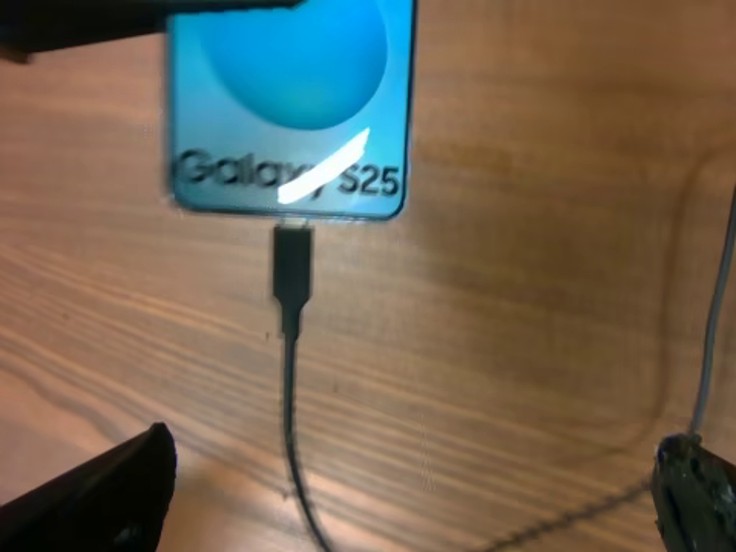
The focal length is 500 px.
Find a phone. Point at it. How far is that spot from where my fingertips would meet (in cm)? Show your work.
Where the fingertips would meet: at (414, 457), depth ≈ 9.5 cm
Phone: at (292, 75), depth ≈ 14.1 cm
Ahead = object depth - fingertip depth = 14.1 - 9.5 = 4.6 cm
Right of the fingertips ≈ -3.5 cm
Down from the fingertips ≈ -9.1 cm
Total distance = sqrt(ahead^2 + right^2 + down^2) = sqrt(4.6^2 + (-3.5)^2 + (-9.1)^2) = 10.8 cm
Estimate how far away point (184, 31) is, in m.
0.132
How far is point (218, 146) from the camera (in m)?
0.134
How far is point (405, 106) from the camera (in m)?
0.152
